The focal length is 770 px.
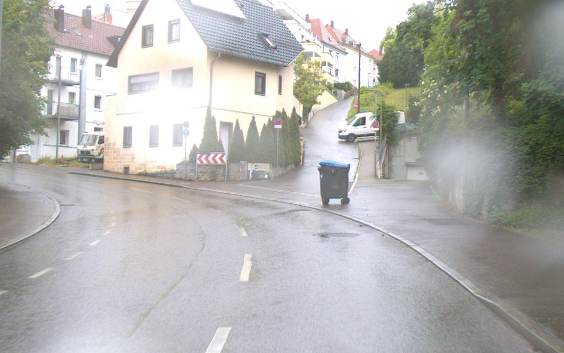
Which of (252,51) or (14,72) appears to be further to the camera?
(252,51)

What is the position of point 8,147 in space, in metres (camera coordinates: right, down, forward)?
(-9.44, -0.96, 27.52)

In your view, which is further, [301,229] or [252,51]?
[252,51]

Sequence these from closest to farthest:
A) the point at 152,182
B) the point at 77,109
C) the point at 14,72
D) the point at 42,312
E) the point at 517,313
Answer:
the point at 517,313 → the point at 42,312 → the point at 14,72 → the point at 152,182 → the point at 77,109

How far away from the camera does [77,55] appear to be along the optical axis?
6161 cm

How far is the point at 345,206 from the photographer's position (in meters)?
24.8

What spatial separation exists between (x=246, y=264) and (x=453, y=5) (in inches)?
402

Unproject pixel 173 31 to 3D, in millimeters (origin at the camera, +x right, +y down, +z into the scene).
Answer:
(-6590, -8403, 47238)

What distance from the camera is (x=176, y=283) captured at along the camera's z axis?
33.7 feet

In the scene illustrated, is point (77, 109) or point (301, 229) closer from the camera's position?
point (301, 229)

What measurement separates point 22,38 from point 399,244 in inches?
701

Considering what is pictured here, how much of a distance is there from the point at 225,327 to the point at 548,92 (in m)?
11.1

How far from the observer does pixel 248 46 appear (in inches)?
1856

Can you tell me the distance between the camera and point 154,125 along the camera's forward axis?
47.8m

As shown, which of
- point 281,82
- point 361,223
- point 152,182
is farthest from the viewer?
point 281,82

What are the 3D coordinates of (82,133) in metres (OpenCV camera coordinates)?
(-15.62, -3.24, 61.84)

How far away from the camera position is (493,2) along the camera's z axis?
56.5 ft

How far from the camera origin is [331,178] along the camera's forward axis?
25.8 meters

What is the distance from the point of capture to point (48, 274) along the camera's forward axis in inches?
445

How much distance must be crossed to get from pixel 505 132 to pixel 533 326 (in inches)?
484

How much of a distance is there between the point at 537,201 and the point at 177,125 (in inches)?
1214

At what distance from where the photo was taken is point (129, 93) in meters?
49.7

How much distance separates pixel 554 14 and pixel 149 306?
13040mm
